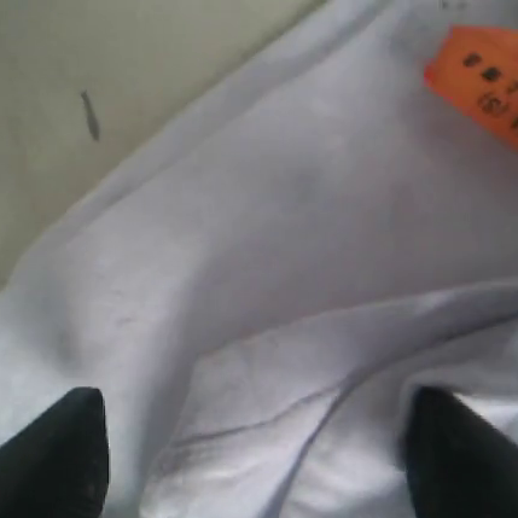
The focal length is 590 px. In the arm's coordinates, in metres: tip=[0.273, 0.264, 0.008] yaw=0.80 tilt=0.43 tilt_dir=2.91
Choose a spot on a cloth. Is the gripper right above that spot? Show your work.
Cloth: pixel (322, 246)
Where the gripper would land: (258, 420)
Gap right in the picture ≈ 0.012 m
Gap up in the picture ≈ 0.037 m
Picture right, in the arm's axes = (cos(yaw), sin(yaw)) = (cos(0.80), sin(0.80)) = (0.697, 0.717)
Picture up, in the arm's axes = (-sin(yaw), cos(yaw)) = (-0.717, 0.697)
Move = gap right * picture right + gap up * picture up = 0.012 * (0.697, 0.717) + 0.037 * (-0.717, 0.697) = (-0.018, 0.034) m
Target = tip + move = (0.273, 0.264) + (-0.018, 0.034) = (0.255, 0.298) m
Length of the move = sqrt((-0.018)^2 + 0.034^2) = 0.038 m
Lined up (within 0.02 m)? 0.038 >= 0.02, so no
